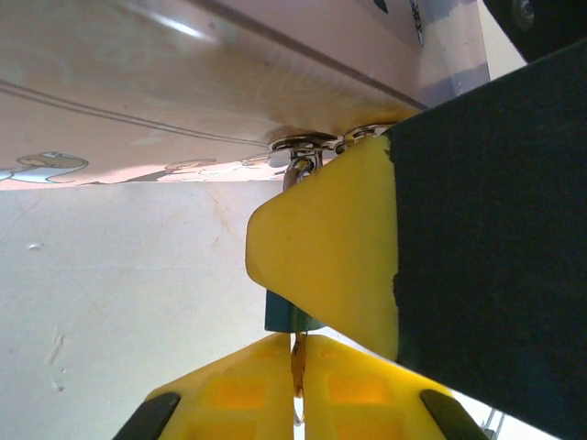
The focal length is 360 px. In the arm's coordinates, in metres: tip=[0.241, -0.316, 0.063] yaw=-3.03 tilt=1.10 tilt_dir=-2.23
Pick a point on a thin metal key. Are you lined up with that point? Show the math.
Thin metal key: pixel (297, 367)
Where the gripper would land if it went straight down: (185, 344)
Gap right in the image ≈ -0.013 m (measured parallel to the ground, though from here the point appears right of the landing spot)
Gap up in the image ≈ -0.001 m
Image right, in the arm's axes = (cos(yaw), sin(yaw)) = (cos(-3.03), sin(-3.03)) = (-0.994, -0.111)
Image up, in the arm's axes = (-sin(yaw), cos(yaw)) = (0.111, -0.994)
Move = gap right × image right + gap up × image up = -0.013 × (-0.994, -0.111) + (-0.001) × (0.111, -0.994) = (0.013, 0.002) m
Goal = tip + move = (0.241, -0.316) + (0.013, 0.002) = (0.254, -0.314) m
Length of the move = √(0.013² + 0.002²) = 0.013 m
Lined up (within 0.02 m)? 0.013 < 0.02, so yes
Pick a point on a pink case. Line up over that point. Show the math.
Pink case: pixel (229, 83)
Where the gripper would land if it went straight down: (185, 344)
Gap right in the image ≈ -0.051 m (measured parallel to the ground, though from here the point appears right of the landing spot)
Gap up in the image ≈ 0.041 m
Image right, in the arm's axes = (cos(yaw), sin(yaw)) = (cos(-3.03), sin(-3.03)) = (-0.994, -0.111)
Image up, in the arm's axes = (-sin(yaw), cos(yaw)) = (0.111, -0.994)
Move = gap right × image right + gap up × image up = -0.051 × (-0.994, -0.111) + 0.041 × (0.111, -0.994) = (0.055, -0.035) m
Goal = tip + move = (0.241, -0.316) + (0.055, -0.035) = (0.296, -0.351) m
Length of the move = √(0.055² + (-0.035)²) = 0.065 m
Lined up already (within 0.02 m)? 0.065 ≥ 0.02, so no
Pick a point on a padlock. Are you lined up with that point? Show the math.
Padlock: pixel (278, 314)
Where the gripper would land if it went straight down: (185, 344)
Gap right in the image ≈ -0.014 m (measured parallel to the ground, though from here the point appears right of the landing spot)
Gap up in the image ≈ 0.011 m
Image right, in the arm's axes = (cos(yaw), sin(yaw)) = (cos(-3.03), sin(-3.03)) = (-0.994, -0.111)
Image up, in the arm's axes = (-sin(yaw), cos(yaw)) = (0.111, -0.994)
Move = gap right × image right + gap up × image up = -0.014 × (-0.994, -0.111) + 0.011 × (0.111, -0.994) = (0.015, -0.009) m
Goal = tip + move = (0.241, -0.316) + (0.015, -0.009) = (0.256, -0.325) m
Length of the move = √(0.015² + (-0.009)²) = 0.017 m
Lined up (within 0.02 m)? 0.017 < 0.02, so yes
